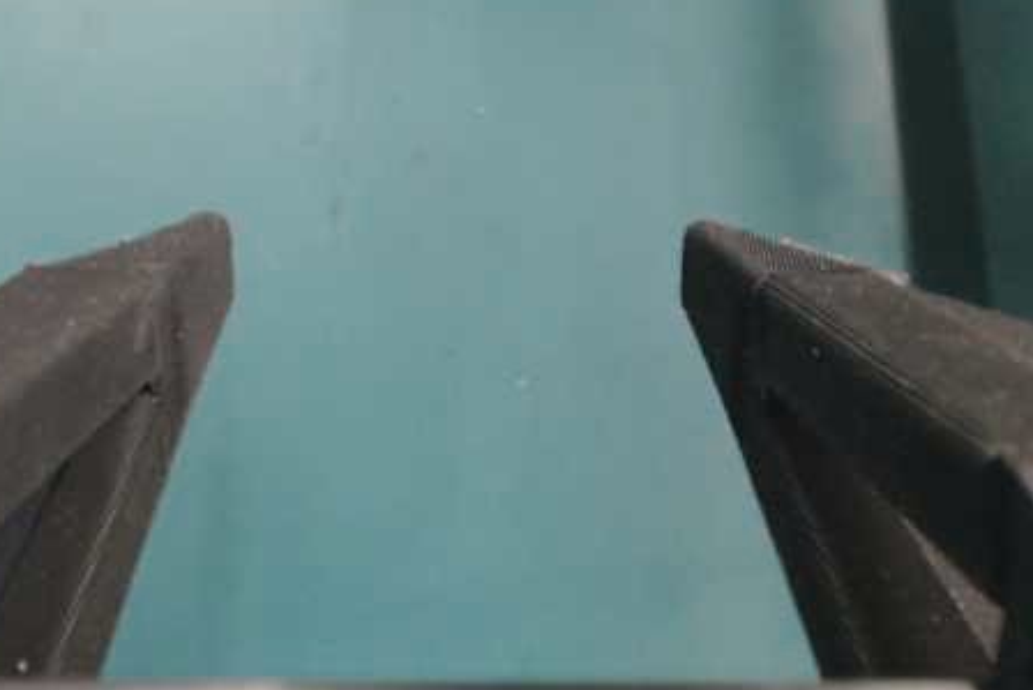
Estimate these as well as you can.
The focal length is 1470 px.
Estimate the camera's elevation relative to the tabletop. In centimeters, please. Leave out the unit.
23.8
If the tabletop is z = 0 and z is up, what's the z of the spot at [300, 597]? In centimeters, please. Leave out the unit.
0.0
